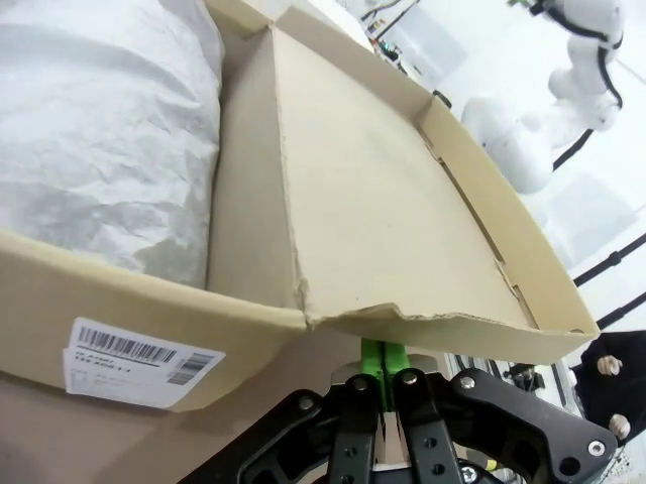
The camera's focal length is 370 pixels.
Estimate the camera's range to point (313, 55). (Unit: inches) Around 14 inches.
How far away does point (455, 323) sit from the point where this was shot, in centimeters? Approximately 12 centimeters.
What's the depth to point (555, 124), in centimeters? Maybe 49 centimeters.
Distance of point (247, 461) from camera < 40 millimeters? No
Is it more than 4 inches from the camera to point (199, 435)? Yes
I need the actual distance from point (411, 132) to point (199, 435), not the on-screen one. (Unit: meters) It's about 0.37 meters.
